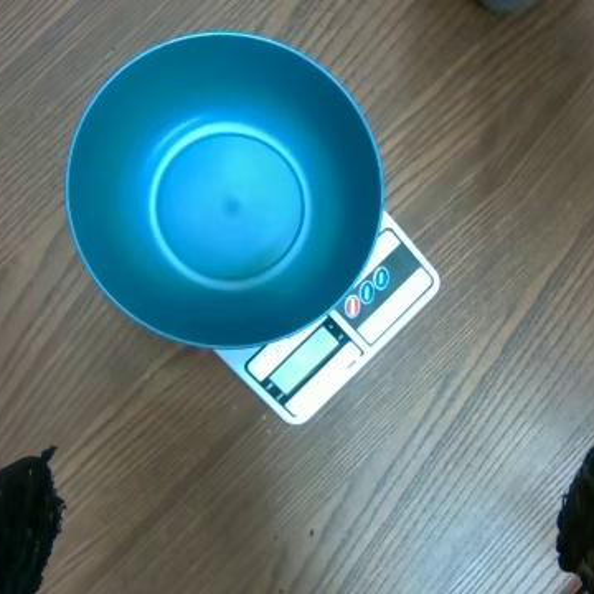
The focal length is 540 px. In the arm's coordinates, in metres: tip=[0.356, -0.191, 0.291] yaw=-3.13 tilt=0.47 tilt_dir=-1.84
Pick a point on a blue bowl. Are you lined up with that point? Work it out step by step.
Blue bowl: at (225, 175)
Spot straight below the gripper: (262, 345)
Error right in the picture ≈ -0.025 m
Error up in the picture ≈ 0.110 m
Picture right, in the arm's axes = (cos(yaw), sin(yaw)) = (cos(-3.13), sin(-3.13)) = (-1.000, -0.012)
Picture up, in the arm's axes = (-sin(yaw), cos(yaw)) = (0.012, -1.000)
Move = error right * picture right + error up * picture up = -0.025 * (-1.000, -0.012) + 0.110 * (0.012, -1.000) = (0.026, -0.110) m
New position = tip + move = (0.356, -0.191) + (0.026, -0.110) = (0.382, -0.301) m
Length of the move = sqrt(0.026^2 + (-0.110)^2) = 0.113 m
Lined up (within 0.02 m)? 0.113 >= 0.02, so no
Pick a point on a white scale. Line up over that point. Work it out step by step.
White scale: at (294, 370)
Spot straight below the gripper: (262, 345)
Error right in the picture ≈ 0.023 m
Error up in the picture ≈ -0.018 m
Picture right, in the arm's axes = (cos(yaw), sin(yaw)) = (cos(-3.13), sin(-3.13)) = (-1.000, -0.012)
Picture up, in the arm's axes = (-sin(yaw), cos(yaw)) = (0.012, -1.000)
Move = error right * picture right + error up * picture up = 0.023 * (-1.000, -0.012) + (-0.018) * (0.012, -1.000) = (-0.023, 0.018) m
New position = tip + move = (0.356, -0.191) + (-0.023, 0.018) = (0.333, -0.173) m
Length of the move = sqrt((-0.023)^2 + 0.018^2) = 0.029 m
Lined up already (within 0.02 m)? 0.029 >= 0.02, so no
